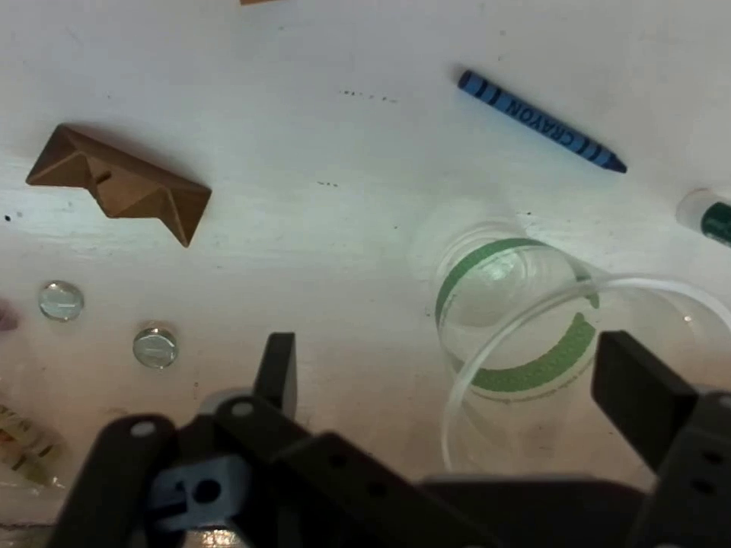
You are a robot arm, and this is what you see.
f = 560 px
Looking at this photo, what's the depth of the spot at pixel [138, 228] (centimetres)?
Its depth is about 23.4cm.
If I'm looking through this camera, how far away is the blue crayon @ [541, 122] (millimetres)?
Approximately 231mm.
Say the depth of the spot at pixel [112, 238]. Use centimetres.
The depth is 23.5cm.
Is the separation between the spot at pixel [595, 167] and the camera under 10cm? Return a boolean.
False
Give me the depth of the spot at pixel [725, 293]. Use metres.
Depth: 0.282m.
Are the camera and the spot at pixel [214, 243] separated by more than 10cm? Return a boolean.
True
